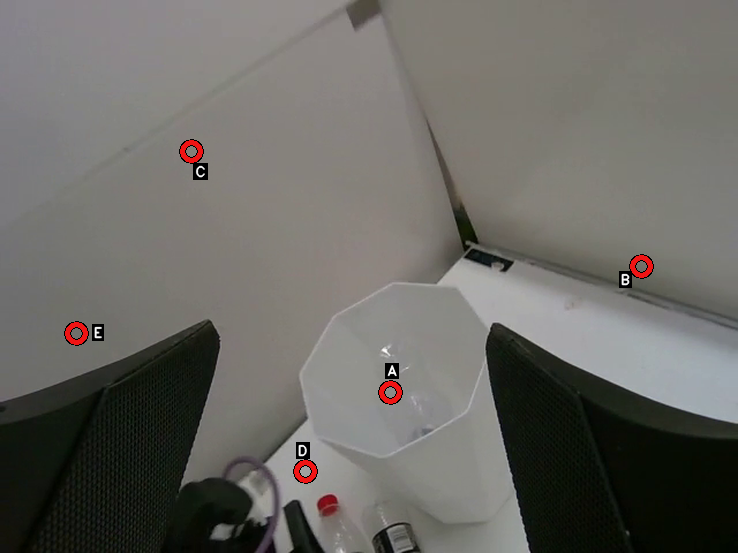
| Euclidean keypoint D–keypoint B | 64.3cm |
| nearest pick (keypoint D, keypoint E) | Keypoint E |
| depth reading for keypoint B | 69.9cm |
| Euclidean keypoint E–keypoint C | 28.4cm |
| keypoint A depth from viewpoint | 59.8cm |
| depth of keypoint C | 59.9cm |
